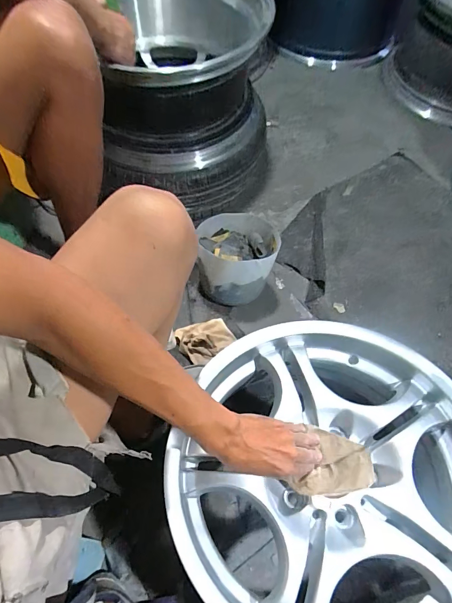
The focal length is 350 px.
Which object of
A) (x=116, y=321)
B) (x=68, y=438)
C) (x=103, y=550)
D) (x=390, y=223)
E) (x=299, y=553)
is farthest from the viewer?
(x=390, y=223)

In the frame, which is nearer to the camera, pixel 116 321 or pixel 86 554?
pixel 116 321

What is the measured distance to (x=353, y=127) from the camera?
125.1 cm

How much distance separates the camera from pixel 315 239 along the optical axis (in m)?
0.99

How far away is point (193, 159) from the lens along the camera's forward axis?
91.2cm

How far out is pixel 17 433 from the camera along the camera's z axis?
32.1 cm

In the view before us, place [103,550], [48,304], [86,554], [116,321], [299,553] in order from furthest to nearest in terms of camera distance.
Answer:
1. [103,550]
2. [86,554]
3. [299,553]
4. [116,321]
5. [48,304]

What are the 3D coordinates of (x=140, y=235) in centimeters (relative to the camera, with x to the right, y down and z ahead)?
(-8.6, -6.0, 35.9)

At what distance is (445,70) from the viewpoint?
3.865 ft

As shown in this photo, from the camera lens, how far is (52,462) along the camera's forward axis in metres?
0.35

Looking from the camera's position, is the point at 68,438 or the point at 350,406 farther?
the point at 350,406

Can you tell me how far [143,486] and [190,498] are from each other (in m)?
0.20

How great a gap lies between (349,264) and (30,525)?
2.850 feet

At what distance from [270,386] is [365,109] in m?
1.01

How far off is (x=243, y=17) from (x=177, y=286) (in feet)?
3.29

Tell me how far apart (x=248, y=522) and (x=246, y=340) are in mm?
331

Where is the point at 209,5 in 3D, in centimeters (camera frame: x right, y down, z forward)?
(-5.2, -75.4, 109.3)

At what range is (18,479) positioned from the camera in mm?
301

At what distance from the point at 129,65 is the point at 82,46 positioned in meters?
0.22

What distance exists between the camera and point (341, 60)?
58.28 inches

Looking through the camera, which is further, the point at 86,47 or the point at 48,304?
the point at 86,47

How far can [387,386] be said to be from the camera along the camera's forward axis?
22.99 inches

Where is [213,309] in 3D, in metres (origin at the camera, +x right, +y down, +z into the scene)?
(-0.034, 0.028, 0.844)
